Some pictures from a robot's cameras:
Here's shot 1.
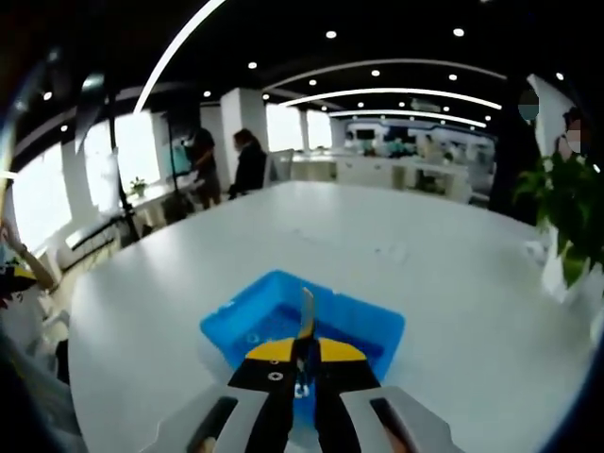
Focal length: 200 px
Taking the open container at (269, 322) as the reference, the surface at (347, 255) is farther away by 0.140 meters.
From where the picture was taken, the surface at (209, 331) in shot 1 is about 0.170 meters away.
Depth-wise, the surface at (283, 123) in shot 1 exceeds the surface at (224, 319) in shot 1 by 4.149 meters.
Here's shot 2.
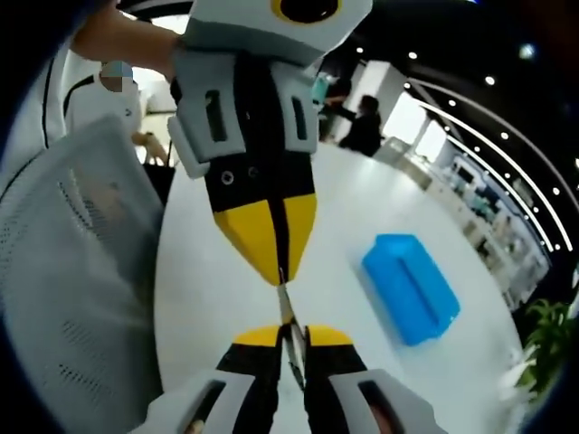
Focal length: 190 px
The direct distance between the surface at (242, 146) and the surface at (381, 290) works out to 0.258 meters.
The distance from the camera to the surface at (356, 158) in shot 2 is 0.789 meters.
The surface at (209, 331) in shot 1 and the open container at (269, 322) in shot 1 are 0.086 meters apart.
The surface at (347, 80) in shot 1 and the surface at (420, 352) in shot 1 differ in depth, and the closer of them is the surface at (420, 352) in shot 1.
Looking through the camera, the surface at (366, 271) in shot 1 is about 0.328 meters away.
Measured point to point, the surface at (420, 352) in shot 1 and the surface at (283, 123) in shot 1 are 5.194 meters apart.
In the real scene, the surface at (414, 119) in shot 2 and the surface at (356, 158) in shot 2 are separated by 4.673 meters, point to point.
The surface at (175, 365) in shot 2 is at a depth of 0.111 meters.
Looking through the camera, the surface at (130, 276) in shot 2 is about 0.153 meters away.
